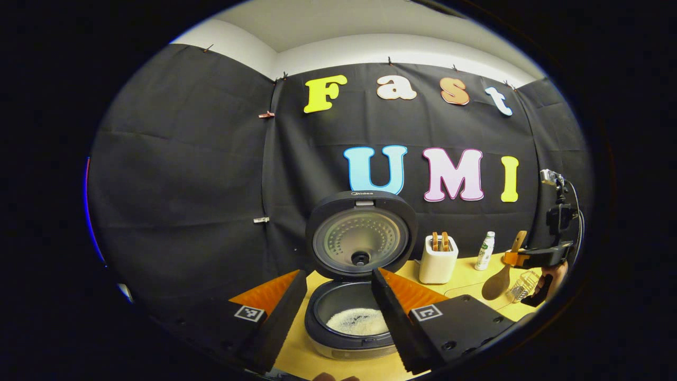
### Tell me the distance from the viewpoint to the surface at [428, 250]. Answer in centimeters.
Depth: 52.5 centimeters.

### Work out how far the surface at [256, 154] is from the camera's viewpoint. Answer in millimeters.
Close to 904 millimeters.

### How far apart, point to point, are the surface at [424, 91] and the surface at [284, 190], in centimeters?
approx 108.4 centimeters

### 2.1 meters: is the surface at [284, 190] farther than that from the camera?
No.

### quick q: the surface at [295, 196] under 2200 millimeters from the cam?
Yes.

